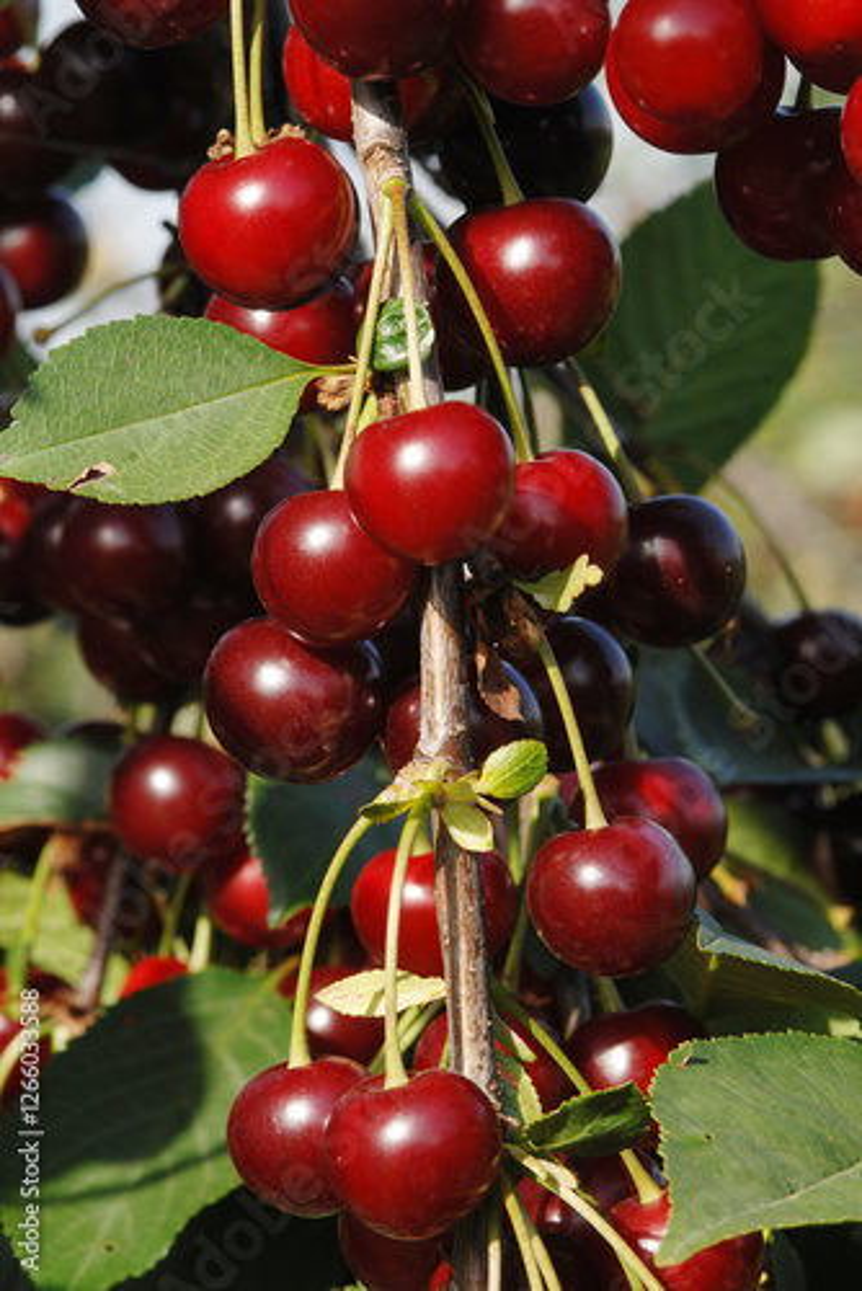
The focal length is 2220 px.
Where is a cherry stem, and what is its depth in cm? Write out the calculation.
Position in the image: (478, 318)
Edge pixels: (414, 189), (530, 460)
Apparent size = sqrt((530 - 414)^2 + (460 - 189)^2) = 295 px
Physical size ≈ 3.3 cm
Depth = focal length * physical size / apparent size = 2220 * 3.3 / 295 = 24.8 cm
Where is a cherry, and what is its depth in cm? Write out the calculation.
Position in the image: (292, 703)
Edge pixels: (205, 675), (378, 729)
Apparent size = sqrt((378 - 205)^2 + (729 - 675)^2) = 181 px
Physical size ≈ 2.2 cm
Depth = focal length * physical size / apparent size = 2220 * 2.2 / 181 = 27.0 cm
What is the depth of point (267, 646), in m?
0.264
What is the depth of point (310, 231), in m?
0.255
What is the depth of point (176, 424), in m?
0.256
